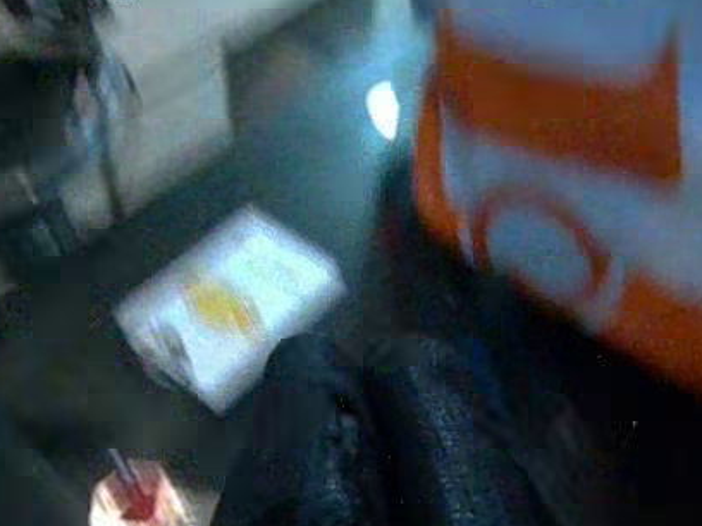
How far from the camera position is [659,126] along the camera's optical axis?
0.656ft

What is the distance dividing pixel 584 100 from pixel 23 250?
234 mm

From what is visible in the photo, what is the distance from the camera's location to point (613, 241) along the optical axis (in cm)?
23.5

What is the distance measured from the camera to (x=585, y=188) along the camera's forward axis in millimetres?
232

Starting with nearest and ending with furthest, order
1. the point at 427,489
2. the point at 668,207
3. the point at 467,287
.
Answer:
the point at 427,489, the point at 668,207, the point at 467,287

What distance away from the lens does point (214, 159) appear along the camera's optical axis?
0.34 meters

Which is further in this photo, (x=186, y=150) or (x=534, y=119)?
(x=186, y=150)

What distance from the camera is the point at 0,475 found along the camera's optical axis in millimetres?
229

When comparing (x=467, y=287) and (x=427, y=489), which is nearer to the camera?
(x=427, y=489)

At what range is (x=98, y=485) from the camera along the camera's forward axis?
0.23 m

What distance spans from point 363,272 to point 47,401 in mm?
138

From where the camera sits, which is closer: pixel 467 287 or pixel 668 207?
pixel 668 207

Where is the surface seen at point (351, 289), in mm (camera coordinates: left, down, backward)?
(0, 11, -295)

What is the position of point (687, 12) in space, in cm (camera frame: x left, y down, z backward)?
(-8.3, -6.2, -18.0)

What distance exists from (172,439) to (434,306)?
0.395 ft

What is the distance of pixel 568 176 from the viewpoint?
0.23 metres

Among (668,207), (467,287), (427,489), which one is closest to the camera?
(427,489)

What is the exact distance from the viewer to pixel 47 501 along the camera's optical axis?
224mm

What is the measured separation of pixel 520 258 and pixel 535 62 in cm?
8.1

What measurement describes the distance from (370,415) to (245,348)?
0.19m

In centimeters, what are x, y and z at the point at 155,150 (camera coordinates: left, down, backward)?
(9.9, -5.7, -34.6)

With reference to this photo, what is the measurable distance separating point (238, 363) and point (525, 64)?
14.2 cm

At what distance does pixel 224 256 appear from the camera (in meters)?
0.29
